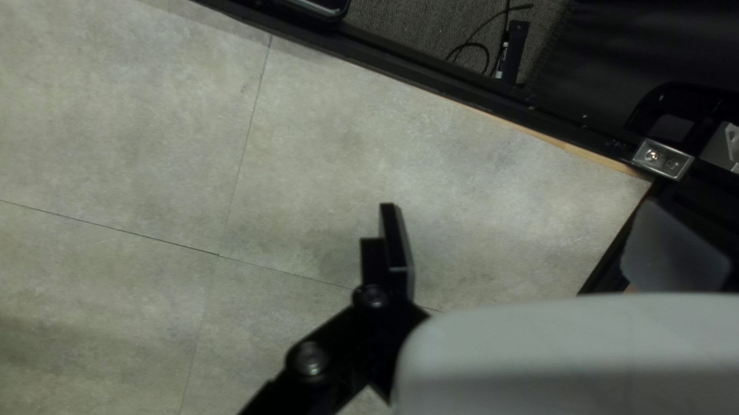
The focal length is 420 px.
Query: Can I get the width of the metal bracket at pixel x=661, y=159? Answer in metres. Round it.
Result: It's about 0.02 metres across.
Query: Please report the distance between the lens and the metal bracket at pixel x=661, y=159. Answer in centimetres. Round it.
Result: Estimated at 30 centimetres.
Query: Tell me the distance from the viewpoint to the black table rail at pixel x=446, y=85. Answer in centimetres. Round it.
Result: It's roughly 28 centimetres from the lens.
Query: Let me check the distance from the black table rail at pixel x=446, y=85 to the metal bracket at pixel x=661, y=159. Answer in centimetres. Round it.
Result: My estimate is 17 centimetres.
